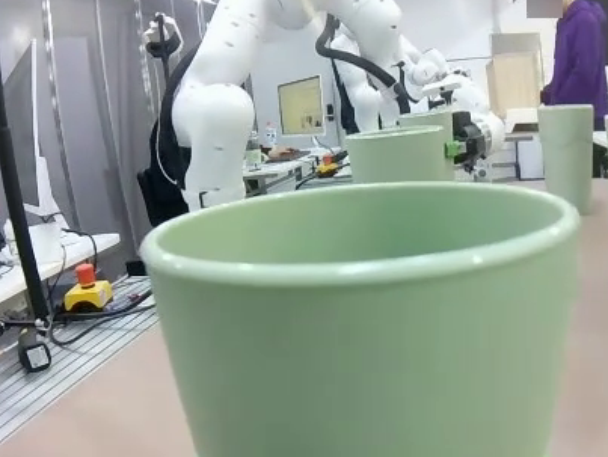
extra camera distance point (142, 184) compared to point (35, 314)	239.9 cm
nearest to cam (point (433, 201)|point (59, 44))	Point (433, 201)
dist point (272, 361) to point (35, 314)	78.0 cm
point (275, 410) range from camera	7.0 cm
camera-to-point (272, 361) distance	6.8 cm
